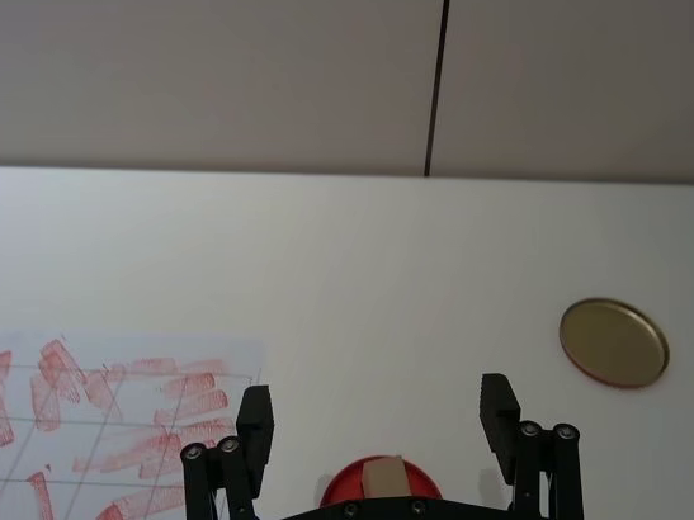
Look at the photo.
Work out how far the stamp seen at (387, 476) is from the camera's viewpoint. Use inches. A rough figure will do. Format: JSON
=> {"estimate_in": 9}
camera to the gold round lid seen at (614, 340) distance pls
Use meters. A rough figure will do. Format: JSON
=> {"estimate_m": 0.31}
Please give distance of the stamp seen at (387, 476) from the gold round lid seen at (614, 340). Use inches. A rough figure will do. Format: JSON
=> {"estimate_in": 7}
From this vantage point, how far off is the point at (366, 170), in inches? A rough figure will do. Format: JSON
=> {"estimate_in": 17}
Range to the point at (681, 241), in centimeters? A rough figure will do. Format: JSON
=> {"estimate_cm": 37}
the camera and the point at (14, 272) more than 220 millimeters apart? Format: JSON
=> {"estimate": true}
